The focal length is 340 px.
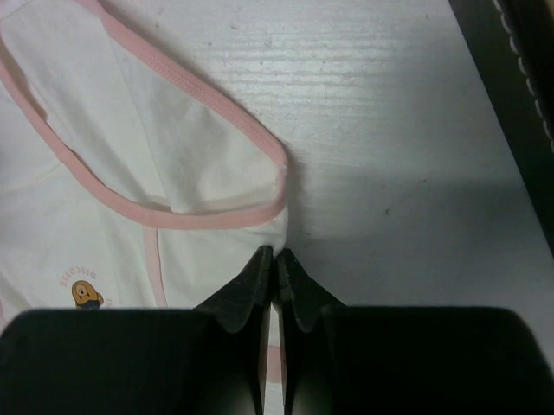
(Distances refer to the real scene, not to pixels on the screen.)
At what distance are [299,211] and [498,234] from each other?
0.241 ft

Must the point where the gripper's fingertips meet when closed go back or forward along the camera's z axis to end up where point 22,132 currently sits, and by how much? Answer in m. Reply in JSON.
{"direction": "forward", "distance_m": 0.033}

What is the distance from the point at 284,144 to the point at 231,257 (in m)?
0.057

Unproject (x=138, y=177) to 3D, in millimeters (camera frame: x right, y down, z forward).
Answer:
(-67, -14, 165)

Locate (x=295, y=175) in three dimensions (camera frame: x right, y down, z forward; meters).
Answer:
(0.008, -0.012, 0.139)

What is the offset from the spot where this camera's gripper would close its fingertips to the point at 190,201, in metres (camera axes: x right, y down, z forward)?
(-0.035, -0.021, 0.005)

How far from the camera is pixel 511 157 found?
4.39 inches

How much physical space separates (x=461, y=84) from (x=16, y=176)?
22.9 centimetres

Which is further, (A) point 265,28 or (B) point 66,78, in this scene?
(B) point 66,78

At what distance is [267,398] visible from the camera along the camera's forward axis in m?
0.179

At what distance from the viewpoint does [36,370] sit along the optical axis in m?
0.030

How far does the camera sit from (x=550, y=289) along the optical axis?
11.9cm

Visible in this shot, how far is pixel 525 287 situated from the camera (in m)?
0.122

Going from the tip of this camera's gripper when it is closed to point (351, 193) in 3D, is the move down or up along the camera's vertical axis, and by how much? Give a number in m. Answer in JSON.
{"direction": "up", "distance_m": 0.024}

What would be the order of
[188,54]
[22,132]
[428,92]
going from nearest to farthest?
[428,92] < [188,54] < [22,132]

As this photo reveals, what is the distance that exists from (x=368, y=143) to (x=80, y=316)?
0.112 meters

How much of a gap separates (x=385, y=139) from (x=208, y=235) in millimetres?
88

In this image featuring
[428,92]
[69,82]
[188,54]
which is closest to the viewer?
[428,92]

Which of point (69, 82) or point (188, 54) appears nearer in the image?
point (188, 54)

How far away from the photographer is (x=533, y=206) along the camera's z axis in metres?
0.113

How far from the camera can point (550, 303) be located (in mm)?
121

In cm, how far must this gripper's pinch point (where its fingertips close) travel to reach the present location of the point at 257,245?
0.5

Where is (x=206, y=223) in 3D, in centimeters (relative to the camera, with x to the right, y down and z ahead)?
(-3.1, 0.8, 15.5)

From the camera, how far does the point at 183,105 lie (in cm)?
14.4

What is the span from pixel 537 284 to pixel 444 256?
0.105ft

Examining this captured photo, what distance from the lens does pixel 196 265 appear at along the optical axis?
165 mm

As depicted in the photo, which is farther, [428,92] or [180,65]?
[180,65]
